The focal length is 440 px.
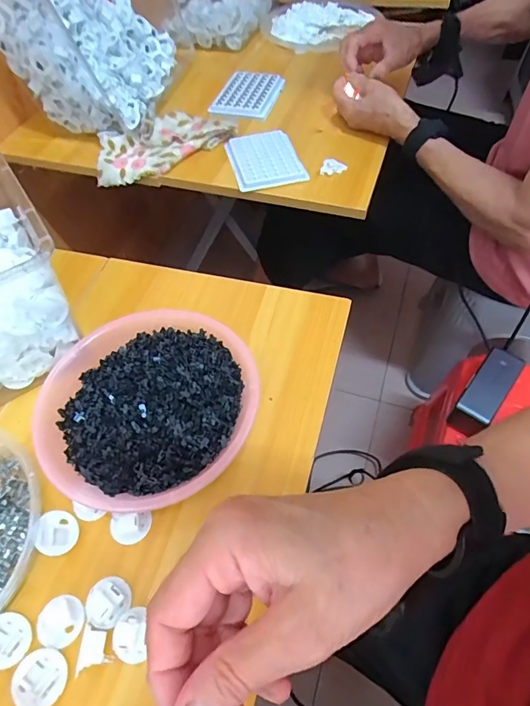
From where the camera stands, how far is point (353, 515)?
18.0cm

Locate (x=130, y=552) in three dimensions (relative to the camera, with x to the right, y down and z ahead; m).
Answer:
(-0.108, 0.161, 0.353)

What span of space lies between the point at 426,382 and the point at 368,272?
0.284 metres

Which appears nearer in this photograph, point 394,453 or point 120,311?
point 120,311

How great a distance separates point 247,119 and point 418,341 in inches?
23.91

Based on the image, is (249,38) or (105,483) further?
(249,38)

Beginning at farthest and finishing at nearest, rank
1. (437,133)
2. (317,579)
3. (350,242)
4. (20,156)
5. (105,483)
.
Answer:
1. (350,242)
2. (20,156)
3. (437,133)
4. (105,483)
5. (317,579)

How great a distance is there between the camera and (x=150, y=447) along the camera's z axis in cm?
36.8

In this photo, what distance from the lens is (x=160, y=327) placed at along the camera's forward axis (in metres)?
0.440

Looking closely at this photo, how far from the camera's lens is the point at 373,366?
39.83 inches

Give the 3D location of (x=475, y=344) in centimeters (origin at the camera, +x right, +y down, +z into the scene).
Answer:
(38.7, -1.6, 80.2)

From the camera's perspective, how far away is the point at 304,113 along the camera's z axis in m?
0.731

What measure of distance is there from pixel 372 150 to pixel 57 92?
18.09 inches

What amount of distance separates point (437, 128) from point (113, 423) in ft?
1.852

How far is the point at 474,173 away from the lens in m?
0.561

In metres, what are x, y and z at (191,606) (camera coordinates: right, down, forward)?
(-0.029, 0.100, 0.173)

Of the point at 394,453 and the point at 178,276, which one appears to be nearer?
the point at 178,276

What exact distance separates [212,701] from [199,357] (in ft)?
0.926

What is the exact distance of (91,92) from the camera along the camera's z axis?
24.29 inches

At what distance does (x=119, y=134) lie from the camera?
65.0 centimetres

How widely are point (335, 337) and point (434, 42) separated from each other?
55.3cm

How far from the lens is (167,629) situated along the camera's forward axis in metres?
0.173

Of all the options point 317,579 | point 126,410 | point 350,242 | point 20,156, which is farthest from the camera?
point 350,242
